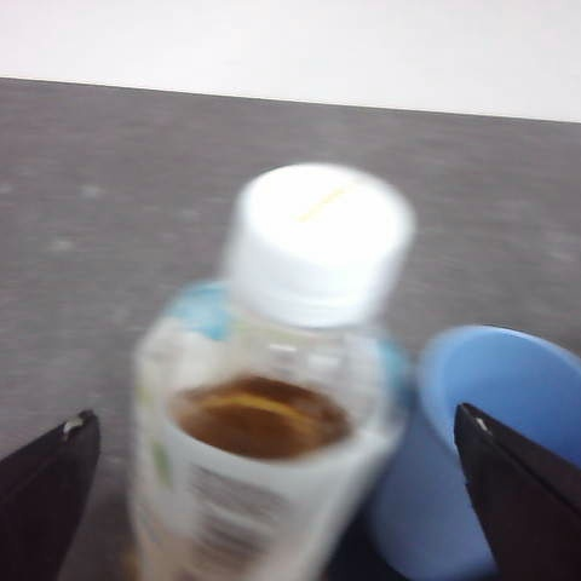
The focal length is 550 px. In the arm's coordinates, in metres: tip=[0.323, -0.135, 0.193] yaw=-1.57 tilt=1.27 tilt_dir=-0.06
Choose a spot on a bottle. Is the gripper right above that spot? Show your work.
Bottle: pixel (271, 412)
Where the gripper would land: (283, 423)
Offset right in the picture ≈ -0.002 m
Offset up in the picture ≈ 0.001 m
Picture right, in the arm's axes = (cos(yaw), sin(yaw)) = (cos(-1.57), sin(-1.57)) = (0.001, -1.000)
Picture up, in the arm's axes = (-sin(yaw), cos(yaw)) = (1.000, 0.001)
Move = offset right × picture right + offset up × picture up = -0.002 × (0.001, -1.000) + 0.001 × (1.000, 0.001) = (0.001, 0.002) m
New position = tip + move = (0.323, -0.135) + (0.001, 0.002) = (0.324, -0.133) m
Length of the move = √(0.001² + 0.002²) = 0.002 m
Lined up (within 0.02 m)? 0.002 < 0.02, so yes
